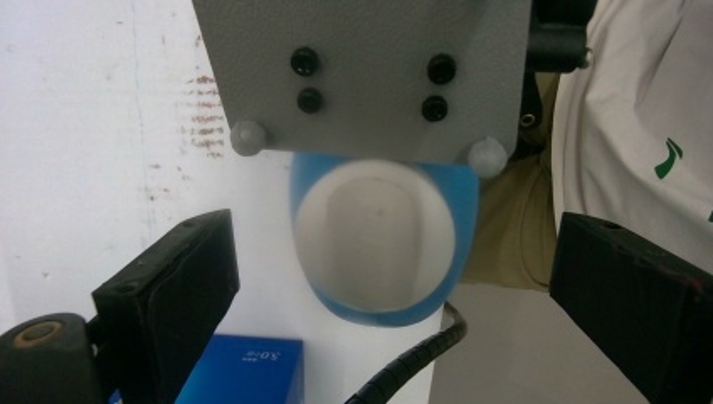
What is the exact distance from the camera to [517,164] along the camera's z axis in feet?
1.617

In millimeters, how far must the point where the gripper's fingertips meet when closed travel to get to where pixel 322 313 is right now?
286

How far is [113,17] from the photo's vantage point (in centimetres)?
31.3

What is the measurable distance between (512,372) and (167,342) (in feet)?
4.226

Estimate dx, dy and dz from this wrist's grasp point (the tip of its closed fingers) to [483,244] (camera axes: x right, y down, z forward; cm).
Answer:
(15.2, 4.7, 35.3)

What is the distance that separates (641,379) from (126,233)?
406mm

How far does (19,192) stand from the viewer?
14.03 inches

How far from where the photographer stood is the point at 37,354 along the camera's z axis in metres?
0.064

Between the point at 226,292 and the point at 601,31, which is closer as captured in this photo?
the point at 226,292

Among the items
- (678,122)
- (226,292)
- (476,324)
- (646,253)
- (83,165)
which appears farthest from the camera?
(476,324)

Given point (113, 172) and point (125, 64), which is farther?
point (113, 172)

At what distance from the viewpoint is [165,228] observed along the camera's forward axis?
0.360 m

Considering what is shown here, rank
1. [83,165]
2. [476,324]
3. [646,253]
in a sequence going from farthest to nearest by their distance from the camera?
[476,324] > [83,165] > [646,253]

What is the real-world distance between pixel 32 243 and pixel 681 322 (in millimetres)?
494

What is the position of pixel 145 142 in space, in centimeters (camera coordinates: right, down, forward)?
(-19.7, -5.6, 33.9)

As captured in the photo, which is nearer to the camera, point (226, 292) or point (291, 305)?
point (226, 292)

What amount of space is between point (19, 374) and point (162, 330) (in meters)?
0.022

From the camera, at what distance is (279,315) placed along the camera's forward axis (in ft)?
1.239

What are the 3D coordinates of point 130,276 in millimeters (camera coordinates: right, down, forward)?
(-48, 16, 77)

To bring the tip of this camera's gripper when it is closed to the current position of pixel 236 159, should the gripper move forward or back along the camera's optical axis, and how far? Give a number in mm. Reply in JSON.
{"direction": "forward", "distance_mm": 226}

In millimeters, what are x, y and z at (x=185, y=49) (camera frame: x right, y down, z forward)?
(-150, -134, 318)

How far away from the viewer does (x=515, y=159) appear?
1.696ft

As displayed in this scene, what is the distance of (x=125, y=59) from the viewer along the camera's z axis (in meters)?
0.322

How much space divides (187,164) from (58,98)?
13.0 centimetres

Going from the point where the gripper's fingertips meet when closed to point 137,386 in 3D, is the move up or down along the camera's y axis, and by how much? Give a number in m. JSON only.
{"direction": "down", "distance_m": 0.032}

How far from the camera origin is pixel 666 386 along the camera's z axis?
0.076 meters

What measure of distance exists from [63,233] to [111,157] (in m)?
0.100
